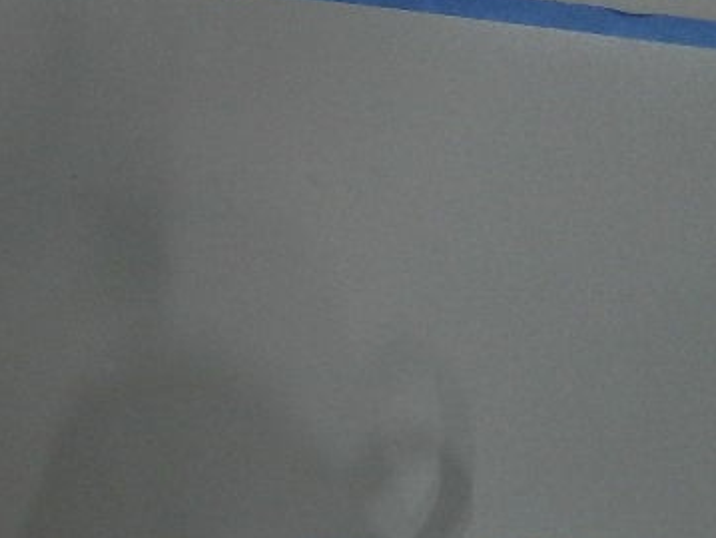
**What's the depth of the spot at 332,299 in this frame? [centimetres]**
29.0 centimetres.

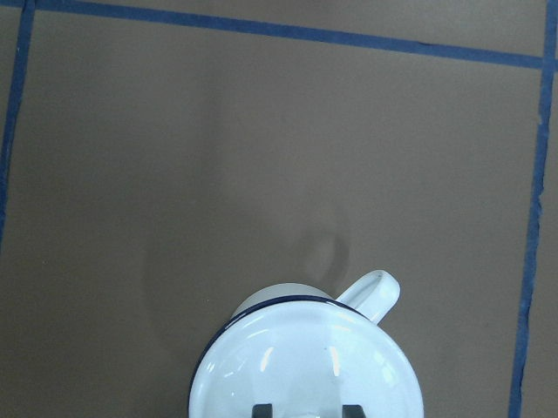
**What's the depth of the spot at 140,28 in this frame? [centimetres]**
32.1 centimetres.

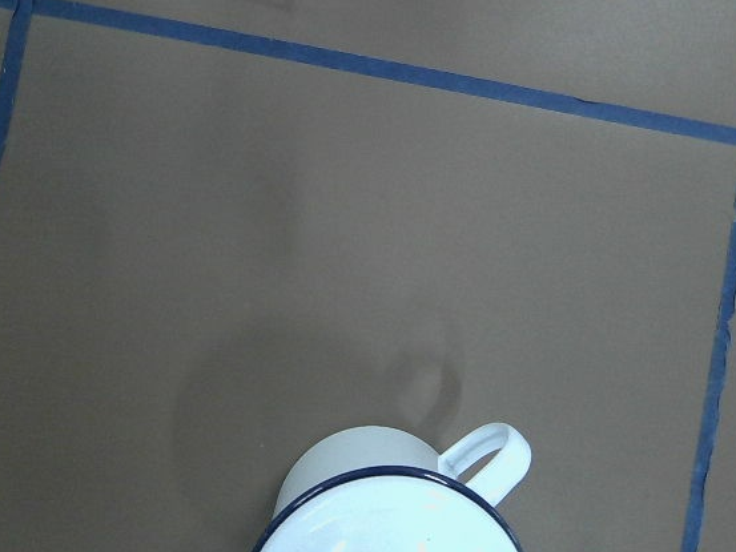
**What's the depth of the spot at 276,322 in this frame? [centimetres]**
32.5 centimetres.

